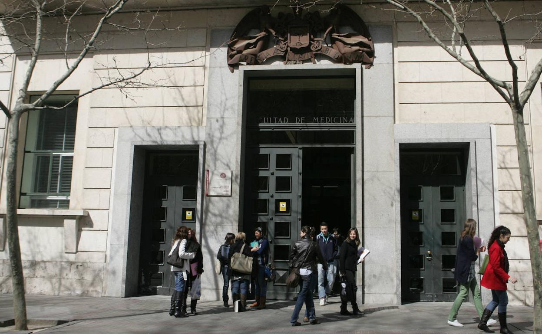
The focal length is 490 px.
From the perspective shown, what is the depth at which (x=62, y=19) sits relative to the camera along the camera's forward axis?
13281mm

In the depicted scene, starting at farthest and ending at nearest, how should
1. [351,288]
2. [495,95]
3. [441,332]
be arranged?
[495,95], [351,288], [441,332]

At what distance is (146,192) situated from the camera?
13.0 m

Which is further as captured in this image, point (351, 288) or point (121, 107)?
point (121, 107)

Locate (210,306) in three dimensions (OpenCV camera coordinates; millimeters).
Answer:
(-1343, 3107, 10922)

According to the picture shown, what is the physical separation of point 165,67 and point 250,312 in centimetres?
659

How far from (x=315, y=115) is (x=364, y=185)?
7.33 feet

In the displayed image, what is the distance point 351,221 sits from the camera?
39.3 ft

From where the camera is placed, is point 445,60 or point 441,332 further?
point 445,60

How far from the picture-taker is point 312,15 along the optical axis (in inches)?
478

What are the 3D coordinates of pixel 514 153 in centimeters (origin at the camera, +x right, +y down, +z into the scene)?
(558, -31, 1121)

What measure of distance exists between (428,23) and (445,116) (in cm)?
237

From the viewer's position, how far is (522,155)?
7734 millimetres

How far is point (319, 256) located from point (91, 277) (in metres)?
6.28

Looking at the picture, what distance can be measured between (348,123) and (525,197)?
5.23m

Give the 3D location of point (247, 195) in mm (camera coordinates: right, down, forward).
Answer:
(-597, 718, 12344)

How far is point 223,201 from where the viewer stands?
1188 centimetres

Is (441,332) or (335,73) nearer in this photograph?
(441,332)

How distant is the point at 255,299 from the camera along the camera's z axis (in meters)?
11.1

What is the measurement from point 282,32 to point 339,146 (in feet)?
10.5

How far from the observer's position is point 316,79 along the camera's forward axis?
12578 millimetres

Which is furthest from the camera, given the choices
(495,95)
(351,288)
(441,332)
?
(495,95)

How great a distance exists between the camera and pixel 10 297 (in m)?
11.7
